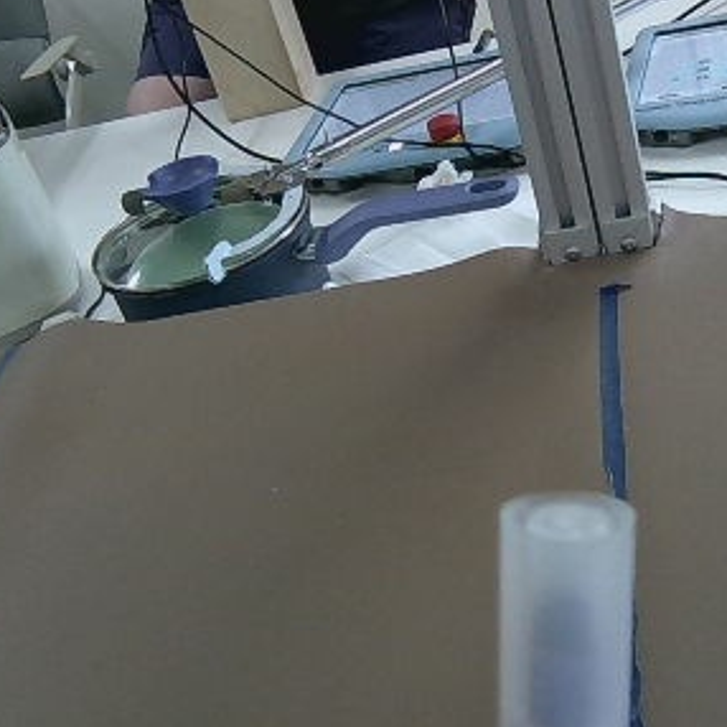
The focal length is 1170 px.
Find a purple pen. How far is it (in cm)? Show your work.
Position in the image: (568, 545)
Edges: (498, 702), (627, 705)
Span in the image = sqrt((627 - 498)^2 + (705 - 702)^2) = 129 px
Real span ≈ 1.6 cm
Distance from the camera = focal length * real span / span in the image = 1170 * 1.6 / 129 = 14.5 cm
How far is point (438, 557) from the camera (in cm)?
51.1
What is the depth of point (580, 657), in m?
0.139
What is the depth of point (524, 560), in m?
0.142
